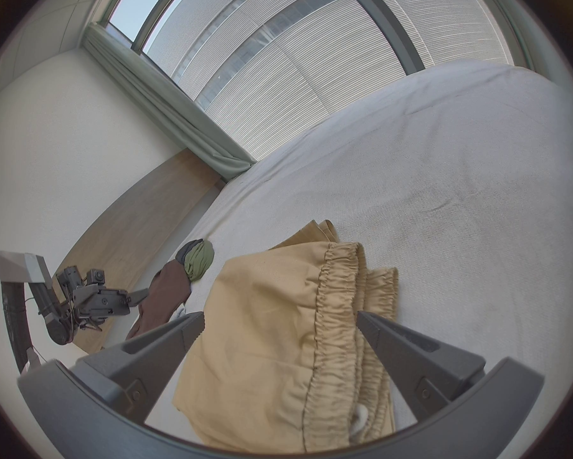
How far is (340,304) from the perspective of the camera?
4.35 inches

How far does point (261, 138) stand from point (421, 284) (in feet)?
4.366

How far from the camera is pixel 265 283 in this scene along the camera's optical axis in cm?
16.3

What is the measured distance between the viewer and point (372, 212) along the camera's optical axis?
0.184m

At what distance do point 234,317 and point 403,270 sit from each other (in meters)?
0.188

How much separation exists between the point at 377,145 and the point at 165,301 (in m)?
0.618

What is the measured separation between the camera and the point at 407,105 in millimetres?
321

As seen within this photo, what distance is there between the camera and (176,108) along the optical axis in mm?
883

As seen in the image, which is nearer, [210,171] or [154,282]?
[154,282]

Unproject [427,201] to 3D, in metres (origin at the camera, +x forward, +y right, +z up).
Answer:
(0.141, 0.148, 0.029)

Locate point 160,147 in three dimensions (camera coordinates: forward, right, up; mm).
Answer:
(994, -975, 643)

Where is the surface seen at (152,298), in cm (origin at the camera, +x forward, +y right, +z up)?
(37.5, -39.2, -20.1)

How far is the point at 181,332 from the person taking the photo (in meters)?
0.063

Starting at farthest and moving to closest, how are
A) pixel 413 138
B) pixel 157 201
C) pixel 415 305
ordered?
pixel 157 201, pixel 413 138, pixel 415 305

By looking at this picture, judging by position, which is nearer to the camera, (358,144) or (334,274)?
(334,274)

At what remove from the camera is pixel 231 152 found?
1.153 metres

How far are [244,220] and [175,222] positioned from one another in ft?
2.496

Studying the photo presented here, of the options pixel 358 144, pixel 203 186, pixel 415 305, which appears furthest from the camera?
pixel 203 186

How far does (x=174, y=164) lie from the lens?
39.92 inches

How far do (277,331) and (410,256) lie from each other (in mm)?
138

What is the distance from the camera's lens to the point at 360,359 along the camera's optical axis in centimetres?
8.7

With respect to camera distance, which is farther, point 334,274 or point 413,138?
point 413,138

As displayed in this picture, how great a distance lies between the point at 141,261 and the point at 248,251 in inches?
32.19
